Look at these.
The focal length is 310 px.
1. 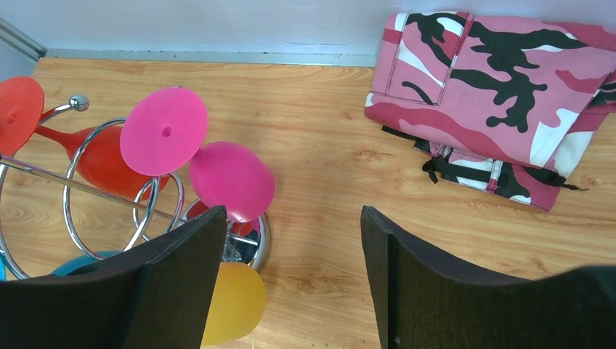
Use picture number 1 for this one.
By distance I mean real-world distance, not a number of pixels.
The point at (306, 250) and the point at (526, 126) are 0.301m apart.
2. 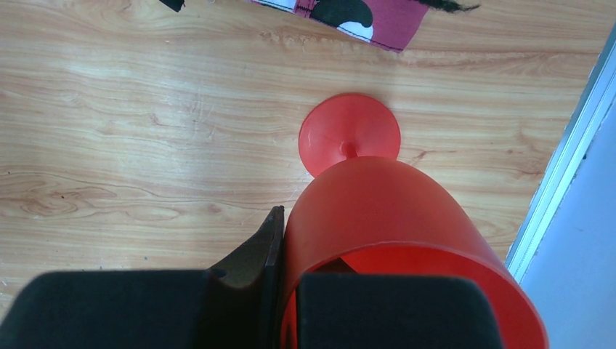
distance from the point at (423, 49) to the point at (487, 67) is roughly 0.047m
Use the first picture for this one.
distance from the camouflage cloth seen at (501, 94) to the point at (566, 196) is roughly 0.153m
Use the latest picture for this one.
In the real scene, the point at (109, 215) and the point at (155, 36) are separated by 0.153m, point to point.
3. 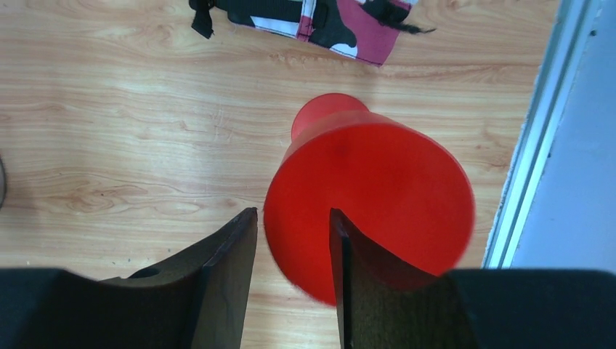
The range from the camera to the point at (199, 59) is 0.254m.
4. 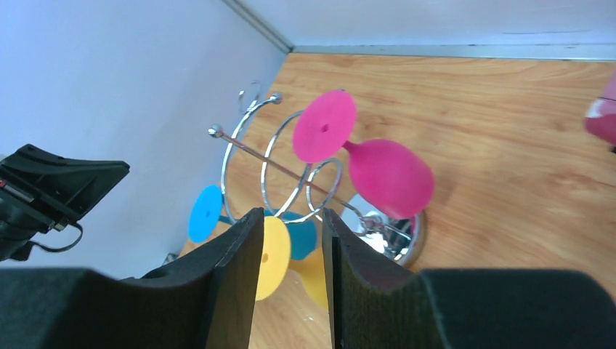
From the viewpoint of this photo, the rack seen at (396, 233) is 0.445m away.
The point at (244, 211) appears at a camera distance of 0.760m.
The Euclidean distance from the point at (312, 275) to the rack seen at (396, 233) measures 0.182m.
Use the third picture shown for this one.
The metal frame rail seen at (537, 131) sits 0.302m from the camera.
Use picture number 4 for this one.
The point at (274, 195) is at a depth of 0.703m.
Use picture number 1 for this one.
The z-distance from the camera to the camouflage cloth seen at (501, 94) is 0.357m.
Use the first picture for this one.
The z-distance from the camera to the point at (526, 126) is 0.342m.
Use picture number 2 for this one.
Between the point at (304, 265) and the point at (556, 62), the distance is 0.233m.
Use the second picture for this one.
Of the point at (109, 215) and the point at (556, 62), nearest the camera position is the point at (556, 62).
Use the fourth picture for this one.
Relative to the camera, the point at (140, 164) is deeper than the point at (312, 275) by 0.518m.
